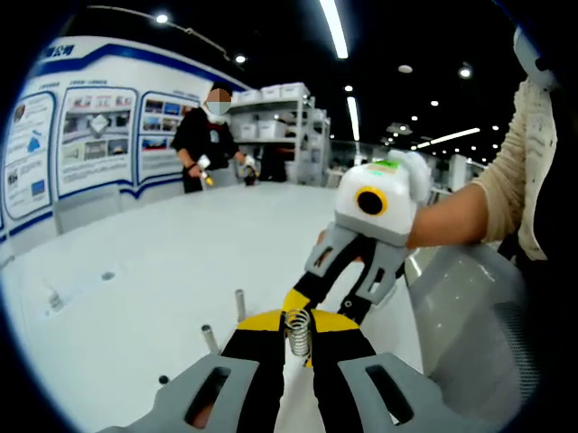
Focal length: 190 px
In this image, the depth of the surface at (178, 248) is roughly 0.44m.
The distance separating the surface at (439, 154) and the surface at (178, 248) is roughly 6.82m.
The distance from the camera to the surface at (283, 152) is 2.40m.
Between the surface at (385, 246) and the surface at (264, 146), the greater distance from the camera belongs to the surface at (264, 146).
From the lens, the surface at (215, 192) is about 1.23m away.
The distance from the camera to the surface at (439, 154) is 4.53m.
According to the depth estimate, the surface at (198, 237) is 0.52m from the camera.
